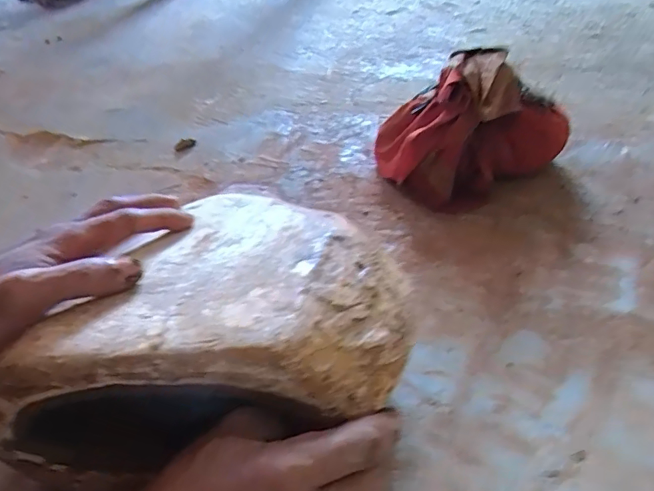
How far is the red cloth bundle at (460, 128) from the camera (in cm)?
57.5
